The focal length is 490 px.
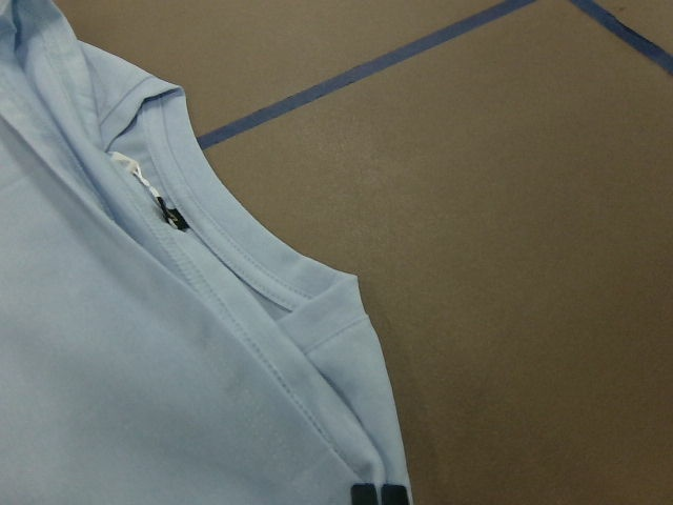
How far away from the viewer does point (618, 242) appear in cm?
19.9

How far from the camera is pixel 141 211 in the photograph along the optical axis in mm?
229

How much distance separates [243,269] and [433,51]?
0.543ft

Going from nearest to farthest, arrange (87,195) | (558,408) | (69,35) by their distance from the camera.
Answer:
1. (558,408)
2. (87,195)
3. (69,35)

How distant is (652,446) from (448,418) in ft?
0.217

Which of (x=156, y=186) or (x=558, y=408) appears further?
(x=156, y=186)

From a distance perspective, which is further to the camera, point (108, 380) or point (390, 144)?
point (390, 144)

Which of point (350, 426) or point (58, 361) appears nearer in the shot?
point (350, 426)

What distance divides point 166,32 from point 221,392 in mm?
247

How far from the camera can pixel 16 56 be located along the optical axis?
313 mm

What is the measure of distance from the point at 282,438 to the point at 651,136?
210 mm

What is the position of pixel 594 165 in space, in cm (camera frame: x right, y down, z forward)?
(11.6, -3.9, 22.0)

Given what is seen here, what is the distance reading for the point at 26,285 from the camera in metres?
0.224

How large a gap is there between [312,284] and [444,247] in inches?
2.30

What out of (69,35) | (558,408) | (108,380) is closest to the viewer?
(558,408)

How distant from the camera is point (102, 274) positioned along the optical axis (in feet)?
0.721

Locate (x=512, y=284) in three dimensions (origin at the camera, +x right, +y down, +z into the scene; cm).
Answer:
(7.1, 1.4, 19.6)

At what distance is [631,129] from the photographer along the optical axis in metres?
0.227

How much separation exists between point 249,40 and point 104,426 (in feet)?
0.759

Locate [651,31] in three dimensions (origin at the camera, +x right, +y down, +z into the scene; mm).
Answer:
(167, -117, 258)

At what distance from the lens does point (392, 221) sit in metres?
0.220

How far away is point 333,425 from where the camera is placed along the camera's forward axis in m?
0.174

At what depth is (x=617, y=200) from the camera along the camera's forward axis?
20.9cm
